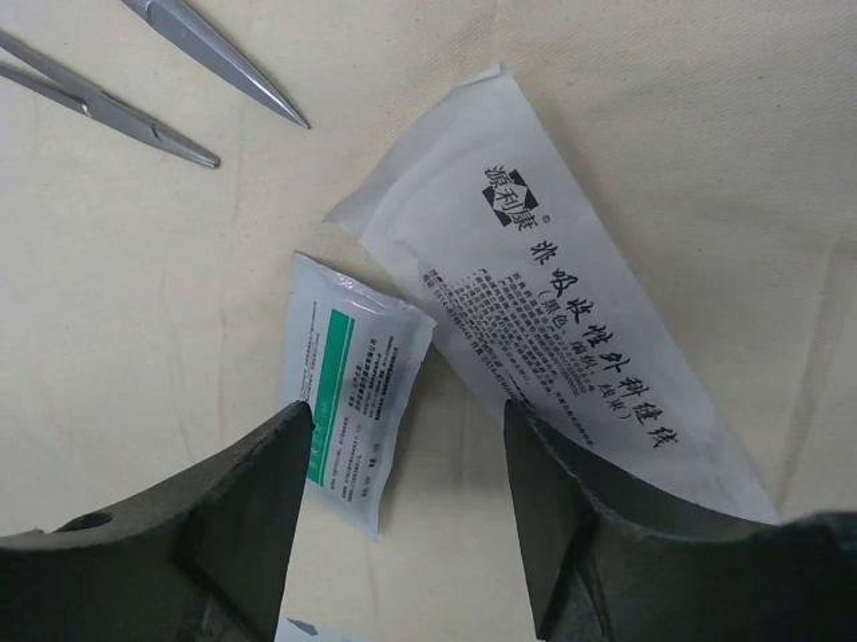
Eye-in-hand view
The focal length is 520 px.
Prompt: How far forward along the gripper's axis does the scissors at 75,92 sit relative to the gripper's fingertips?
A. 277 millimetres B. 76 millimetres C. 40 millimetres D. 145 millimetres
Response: B

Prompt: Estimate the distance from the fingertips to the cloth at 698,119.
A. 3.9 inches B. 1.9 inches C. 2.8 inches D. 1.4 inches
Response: A

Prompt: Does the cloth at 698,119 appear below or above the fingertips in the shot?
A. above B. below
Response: A

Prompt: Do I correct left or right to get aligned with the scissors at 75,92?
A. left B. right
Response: A

